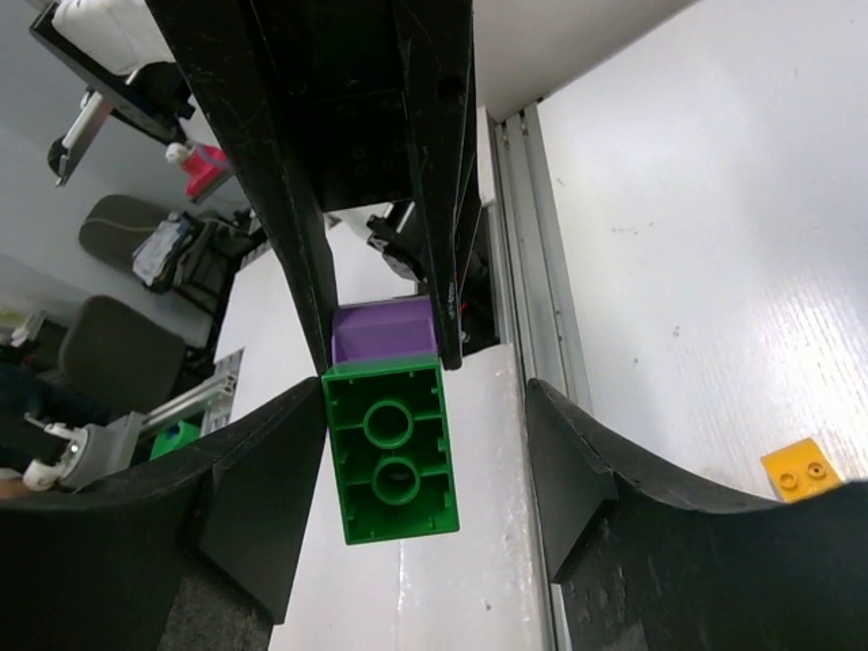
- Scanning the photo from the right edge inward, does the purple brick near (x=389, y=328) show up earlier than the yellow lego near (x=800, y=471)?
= no
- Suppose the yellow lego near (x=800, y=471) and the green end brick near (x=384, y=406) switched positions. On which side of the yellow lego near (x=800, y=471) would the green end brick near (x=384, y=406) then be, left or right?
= right
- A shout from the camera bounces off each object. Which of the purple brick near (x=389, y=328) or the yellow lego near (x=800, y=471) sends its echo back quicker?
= the purple brick
